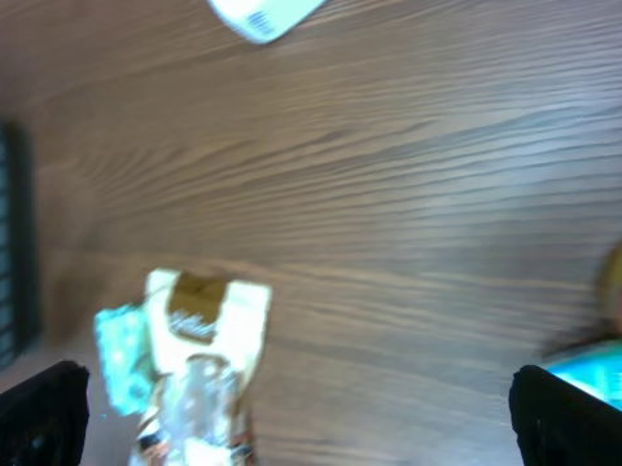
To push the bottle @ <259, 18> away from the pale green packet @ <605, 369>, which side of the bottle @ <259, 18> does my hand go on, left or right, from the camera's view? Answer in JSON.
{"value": "right"}

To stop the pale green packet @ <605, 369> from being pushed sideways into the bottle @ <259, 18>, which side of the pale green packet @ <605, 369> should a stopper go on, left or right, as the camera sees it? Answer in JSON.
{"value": "left"}

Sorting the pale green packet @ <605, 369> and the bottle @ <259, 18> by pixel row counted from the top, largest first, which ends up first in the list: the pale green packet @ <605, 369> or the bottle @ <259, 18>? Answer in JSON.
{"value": "the pale green packet"}

